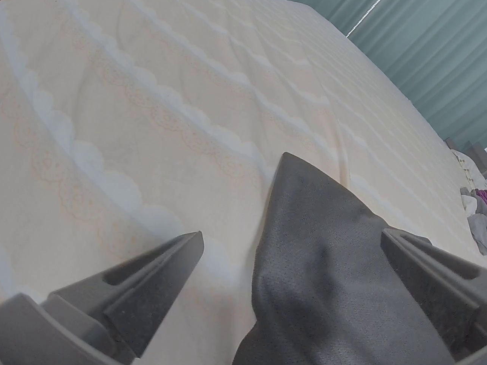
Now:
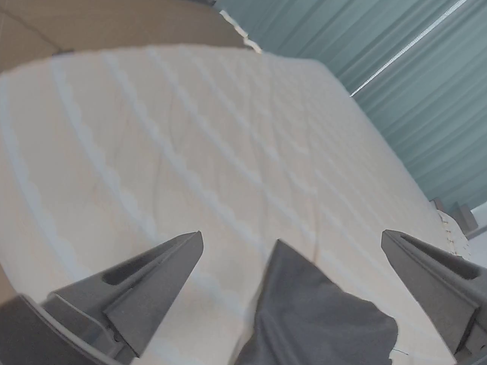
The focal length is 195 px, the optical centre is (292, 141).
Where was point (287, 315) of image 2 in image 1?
[318, 270]
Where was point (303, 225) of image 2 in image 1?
[318, 140]
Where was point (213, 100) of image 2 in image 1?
[179, 9]
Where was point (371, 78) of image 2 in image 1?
[365, 17]
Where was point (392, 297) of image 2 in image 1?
[438, 233]
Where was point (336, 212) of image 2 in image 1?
[356, 130]
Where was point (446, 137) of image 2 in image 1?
[452, 71]
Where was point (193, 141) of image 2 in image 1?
[148, 39]
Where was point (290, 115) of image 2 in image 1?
[280, 33]
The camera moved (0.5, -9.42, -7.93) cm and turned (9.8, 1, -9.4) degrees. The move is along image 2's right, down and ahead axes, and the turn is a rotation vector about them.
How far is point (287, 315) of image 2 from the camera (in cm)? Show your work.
Match in image 1: (318, 270)
Lens distortion: too large to triangulate
Depth by eye ≈ 17.0 cm
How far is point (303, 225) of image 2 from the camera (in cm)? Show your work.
Match in image 1: (318, 140)
Lens distortion: too large to triangulate
Depth by eye ≈ 29.4 cm
